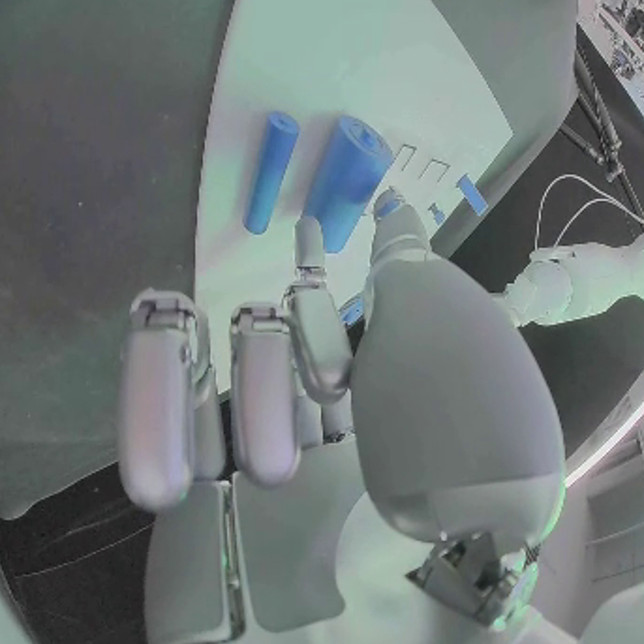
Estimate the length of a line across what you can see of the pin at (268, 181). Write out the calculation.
Physical size ~ 5.1 cm
Endpoints: (255, 234), (285, 116)
Size in pixels = sqrt((285 - 255)**2 + (234 - 116)**2) = 122 px
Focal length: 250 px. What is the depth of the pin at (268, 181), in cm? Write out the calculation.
Distance = focal length * physical size / size in pixels = 250 * 5.1 / 122 = 10.5 cm
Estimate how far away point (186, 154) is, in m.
0.086
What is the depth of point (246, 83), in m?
0.078
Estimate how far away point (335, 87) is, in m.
0.104
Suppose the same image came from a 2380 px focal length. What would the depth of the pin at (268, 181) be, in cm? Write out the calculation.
Distance = focal length * physical size / size in pixels = 2380 * 5.1 / 122 = 99.5 cm
